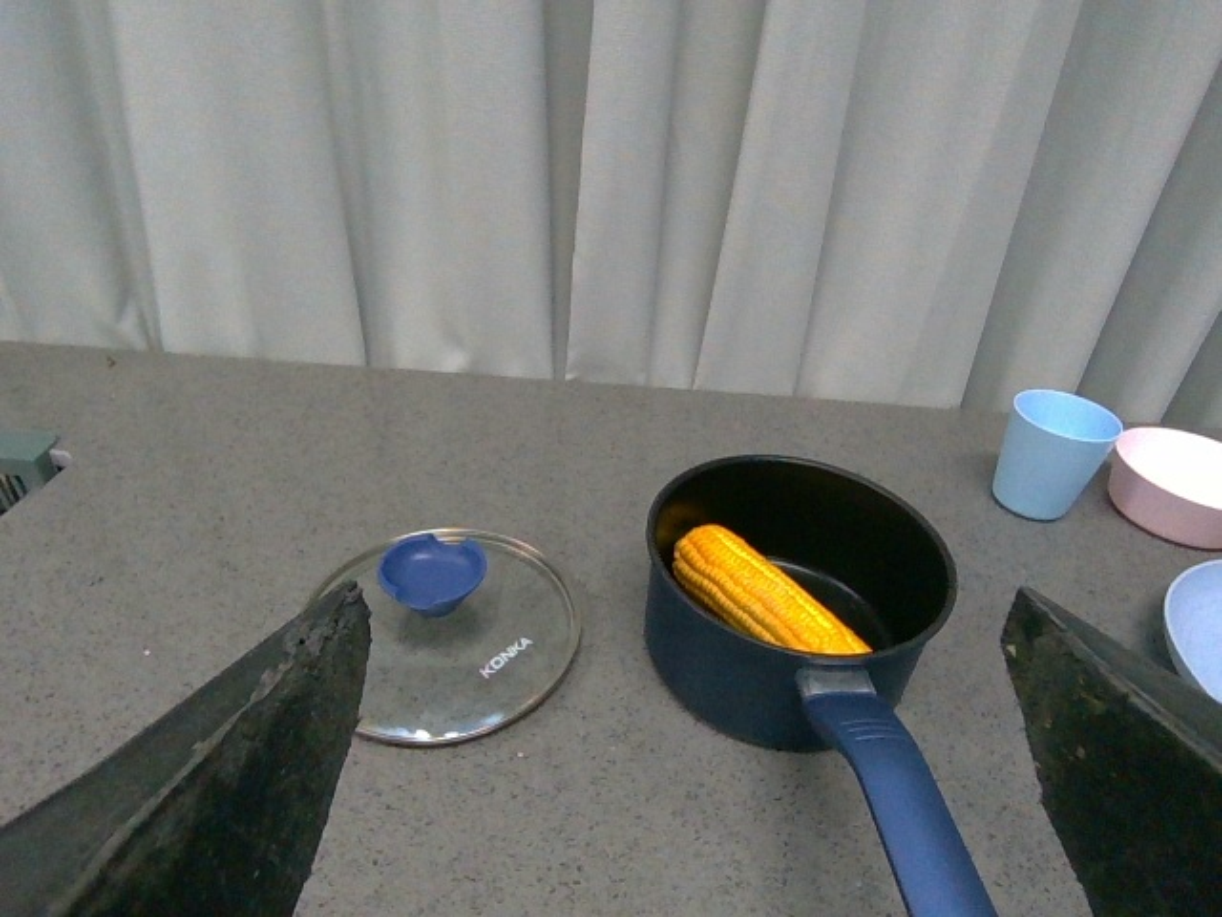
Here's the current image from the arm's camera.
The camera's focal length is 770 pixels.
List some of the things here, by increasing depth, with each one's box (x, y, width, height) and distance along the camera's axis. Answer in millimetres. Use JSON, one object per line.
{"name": "yellow corn cob", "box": [672, 523, 199, 132], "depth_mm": 436}
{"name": "pot lid", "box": [315, 527, 265, 218], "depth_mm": 465}
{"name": "black pot", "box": [645, 457, 350, 460], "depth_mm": 483}
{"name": "white bowl", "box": [1165, 560, 57, 143], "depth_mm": 502}
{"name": "light blue cup", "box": [993, 390, 130, 132], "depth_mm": 558}
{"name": "white bowl", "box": [1107, 428, 115, 122], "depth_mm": 635}

